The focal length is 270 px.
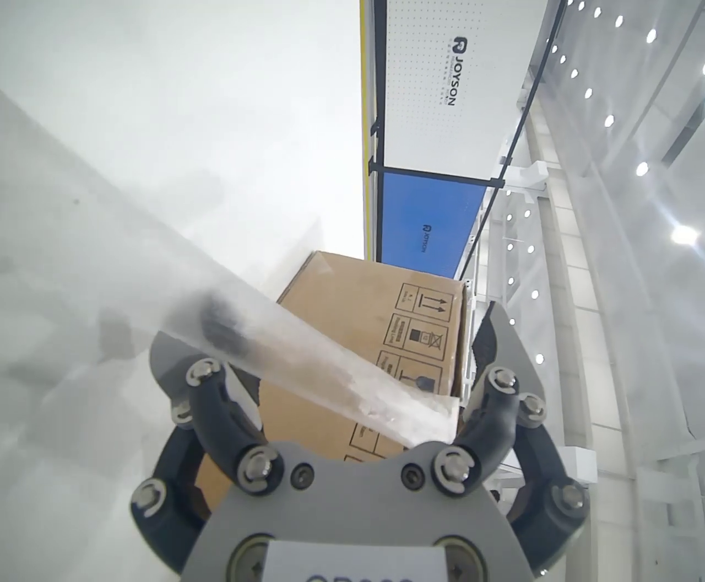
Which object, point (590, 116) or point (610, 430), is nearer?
point (610, 430)

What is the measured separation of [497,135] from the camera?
189.2 cm

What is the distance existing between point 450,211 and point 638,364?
671.0cm

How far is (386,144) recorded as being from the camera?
2231mm

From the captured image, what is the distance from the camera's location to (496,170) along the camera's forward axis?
2087mm

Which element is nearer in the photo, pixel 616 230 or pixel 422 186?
pixel 422 186

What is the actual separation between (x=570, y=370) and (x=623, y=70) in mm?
8382

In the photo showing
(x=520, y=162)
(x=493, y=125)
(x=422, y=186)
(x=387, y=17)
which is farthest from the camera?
(x=520, y=162)

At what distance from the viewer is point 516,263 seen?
28.742 feet

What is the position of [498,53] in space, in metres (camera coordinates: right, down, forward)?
(0.866, -1.482, 1.523)

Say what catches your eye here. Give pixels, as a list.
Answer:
- translucent strip (308,364)

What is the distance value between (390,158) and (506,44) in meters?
1.097

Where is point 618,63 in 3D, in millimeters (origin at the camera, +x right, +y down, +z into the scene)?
(7240, -6372, 6238)

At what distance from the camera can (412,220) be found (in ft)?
9.024

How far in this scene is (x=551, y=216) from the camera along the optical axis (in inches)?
346.22

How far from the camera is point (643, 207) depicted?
5.984 metres

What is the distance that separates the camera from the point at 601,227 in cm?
730.8

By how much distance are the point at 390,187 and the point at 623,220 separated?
26.053 feet
